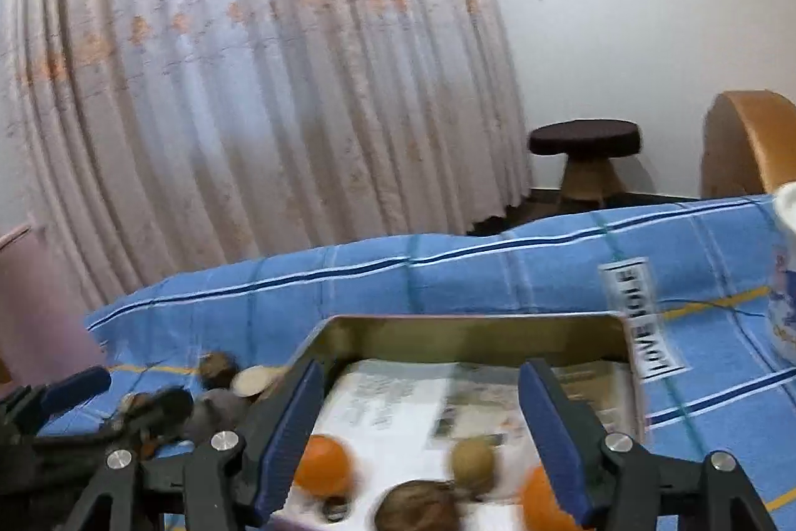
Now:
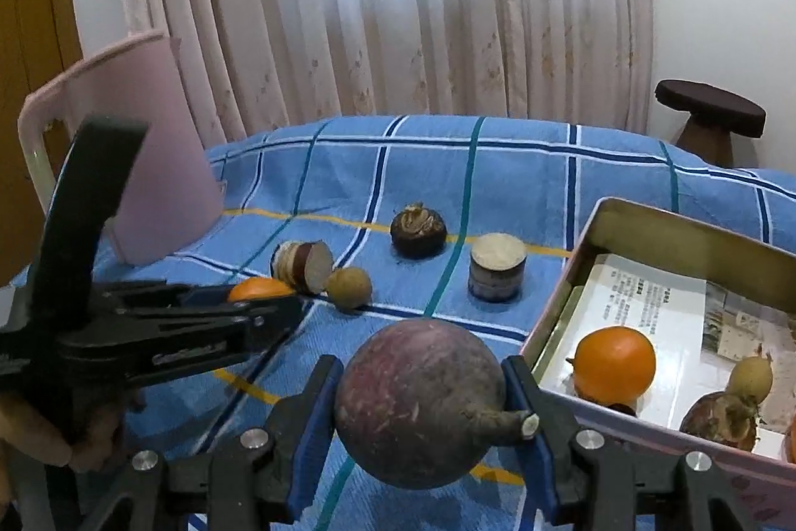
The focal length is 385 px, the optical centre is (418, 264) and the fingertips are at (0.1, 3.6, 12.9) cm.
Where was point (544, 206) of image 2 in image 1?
[305, 330]
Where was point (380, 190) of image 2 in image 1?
[199, 340]
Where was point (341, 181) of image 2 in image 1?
[172, 336]
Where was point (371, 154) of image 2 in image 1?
[188, 310]
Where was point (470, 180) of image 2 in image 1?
[251, 320]
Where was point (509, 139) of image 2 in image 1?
[278, 276]
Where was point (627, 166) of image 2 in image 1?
[369, 275]
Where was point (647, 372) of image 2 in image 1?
[337, 472]
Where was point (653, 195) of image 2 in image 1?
[391, 295]
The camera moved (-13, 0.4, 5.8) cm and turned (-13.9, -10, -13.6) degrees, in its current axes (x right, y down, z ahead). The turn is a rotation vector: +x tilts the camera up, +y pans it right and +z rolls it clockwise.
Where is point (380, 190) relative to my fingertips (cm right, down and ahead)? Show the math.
Same point in image 1: (199, 340)
Lens distortion: too large to triangulate
Depth by eye ~ 31.2 cm
Right of the camera = (x - centre x) * depth / focal length = (380 - 418) * 31.2 / 385 = -3.1 cm
Down from the camera = (y - centre y) * depth / focal length = (190 - 264) * 31.2 / 385 = -6.0 cm
Offset = (right, down, depth) - fingertips = (-3.1, -6.0, 31.2) - (0.1, 3.6, 12.9) = (-3.2, -9.6, 18.3) cm
Is that point where the fingertips would close? no
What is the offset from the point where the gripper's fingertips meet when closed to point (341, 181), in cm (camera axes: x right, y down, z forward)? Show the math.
Same point in image 1: (172, 336)
Lens distortion: too large to triangulate
Depth by eye ~ 32.4 cm
Right of the camera ~ -6.6 cm
Down from the camera ~ -7.2 cm
Offset = (right, down, depth) - fingertips = (-6.6, -7.2, 32.4) - (0.1, 3.6, 12.9) = (-6.7, -10.8, 19.5) cm
Is that point where the fingertips would close? no
